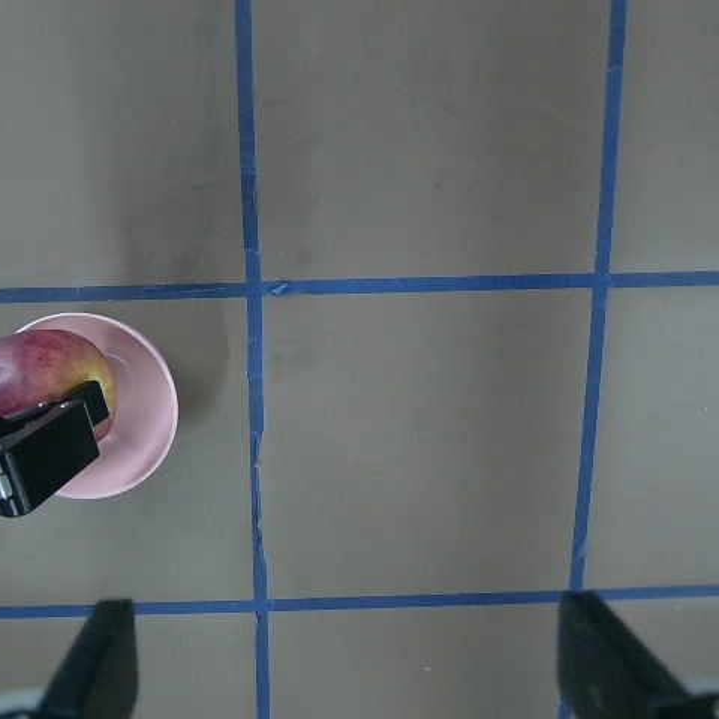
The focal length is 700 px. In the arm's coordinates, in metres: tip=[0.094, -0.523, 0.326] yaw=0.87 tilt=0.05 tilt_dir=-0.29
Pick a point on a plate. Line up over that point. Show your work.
Plate: at (135, 445)
Going straight down, the gripper lands at: (301, 373)
Gap right in the picture: about -0.114 m
Gap up in the picture: about -0.044 m
Picture right, in the arm's axes = (cos(yaw), sin(yaw)) = (cos(0.87), sin(0.87)) = (0.645, 0.764)
Picture up, in the arm's axes = (-sin(yaw), cos(yaw)) = (-0.764, 0.645)
Move = gap right * picture right + gap up * picture up = -0.114 * (0.645, 0.764) + (-0.044) * (-0.764, 0.645) = (-0.040, -0.115) m
Target = tip + move = (0.094, -0.523) + (-0.040, -0.115) = (0.054, -0.638) m
Distance to move = sqrt((-0.040)^2 + (-0.115)^2) = 0.122 m
Lined up before moving (within 0.02 m)? 0.122 >= 0.02, so no
